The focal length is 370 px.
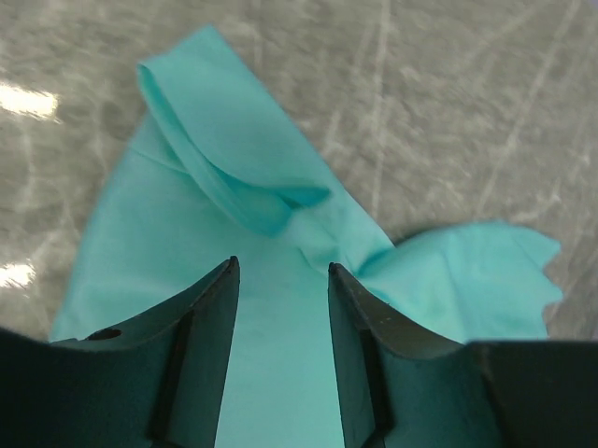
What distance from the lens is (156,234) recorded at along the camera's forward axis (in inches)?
8.78

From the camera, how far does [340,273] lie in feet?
0.426

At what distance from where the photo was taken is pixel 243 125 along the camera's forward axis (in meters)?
0.219

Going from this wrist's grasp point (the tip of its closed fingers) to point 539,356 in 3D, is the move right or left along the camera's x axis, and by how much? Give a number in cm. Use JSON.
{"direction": "right", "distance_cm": 2.8}

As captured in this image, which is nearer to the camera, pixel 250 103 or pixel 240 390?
pixel 250 103

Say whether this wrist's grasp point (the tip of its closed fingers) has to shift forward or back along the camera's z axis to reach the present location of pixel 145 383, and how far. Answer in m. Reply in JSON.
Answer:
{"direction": "back", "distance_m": 0.088}

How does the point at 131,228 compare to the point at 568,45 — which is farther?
the point at 568,45

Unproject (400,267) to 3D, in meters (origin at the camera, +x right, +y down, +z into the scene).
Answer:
(0.085, 0.034, 0.301)

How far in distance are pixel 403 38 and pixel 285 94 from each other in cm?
10.8

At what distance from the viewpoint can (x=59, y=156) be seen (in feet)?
0.627

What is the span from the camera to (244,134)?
0.220 meters

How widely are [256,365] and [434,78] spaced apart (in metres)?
0.270

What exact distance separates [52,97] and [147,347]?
17.7 cm

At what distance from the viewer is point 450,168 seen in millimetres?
332

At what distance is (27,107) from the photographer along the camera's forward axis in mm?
180

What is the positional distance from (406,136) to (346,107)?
0.065 metres

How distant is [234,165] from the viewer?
22.0 cm

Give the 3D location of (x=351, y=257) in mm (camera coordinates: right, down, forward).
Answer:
(41, 23, 277)

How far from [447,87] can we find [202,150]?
8.56 inches

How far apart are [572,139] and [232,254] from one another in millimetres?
415

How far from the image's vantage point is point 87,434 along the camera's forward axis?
5.1 cm

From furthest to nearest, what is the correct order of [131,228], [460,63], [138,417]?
[460,63], [131,228], [138,417]

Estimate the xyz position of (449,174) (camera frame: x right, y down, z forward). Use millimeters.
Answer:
(140, -48, 334)

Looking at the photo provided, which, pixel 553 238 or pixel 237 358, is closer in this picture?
pixel 237 358

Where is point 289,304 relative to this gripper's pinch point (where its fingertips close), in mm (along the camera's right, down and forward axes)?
(-1, 42, 132)

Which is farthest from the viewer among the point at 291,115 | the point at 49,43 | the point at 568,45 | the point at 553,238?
the point at 553,238

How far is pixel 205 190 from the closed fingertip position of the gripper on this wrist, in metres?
0.093
